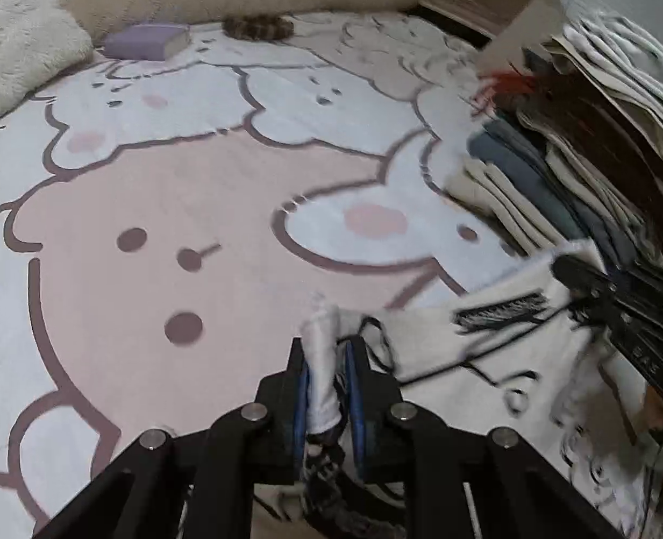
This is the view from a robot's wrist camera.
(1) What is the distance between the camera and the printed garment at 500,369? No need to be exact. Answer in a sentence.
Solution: The distance from the camera to the printed garment at 500,369 is 17cm.
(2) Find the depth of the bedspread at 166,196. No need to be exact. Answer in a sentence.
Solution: In this image, the depth of the bedspread at 166,196 is roughly 24cm.
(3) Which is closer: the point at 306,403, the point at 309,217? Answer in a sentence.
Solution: Between the point at 306,403 and the point at 309,217, the one closer to the camera is the point at 306,403.
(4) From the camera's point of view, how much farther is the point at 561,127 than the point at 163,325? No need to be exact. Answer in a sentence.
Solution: The range offset of the point at 561,127 beyond the point at 163,325 is 7cm.
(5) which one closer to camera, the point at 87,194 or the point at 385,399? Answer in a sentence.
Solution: Of the point at 87,194 and the point at 385,399, the lower depth value goes to the point at 385,399.
